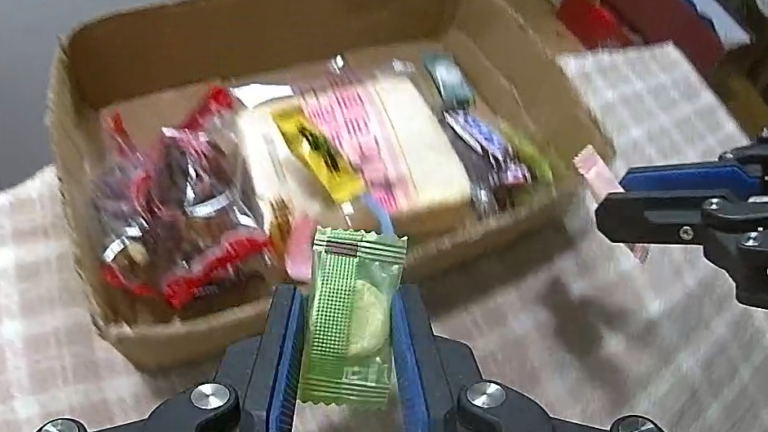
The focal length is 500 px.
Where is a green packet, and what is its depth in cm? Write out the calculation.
Pixel: (355, 267)
Edge pixels: (344, 402), (361, 230)
Apparent size = √((361 - 344)² + (402 - 230)²) = 173 px
True size ≈ 4.5 cm
Depth = focal length × true size / apparent size = 500 × 4.5 / 173 = 13.0 cm
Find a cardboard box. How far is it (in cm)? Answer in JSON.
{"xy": [146, 64], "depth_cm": 26.3}
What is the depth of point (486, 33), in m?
0.32
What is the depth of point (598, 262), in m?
0.27
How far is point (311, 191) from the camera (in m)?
0.22
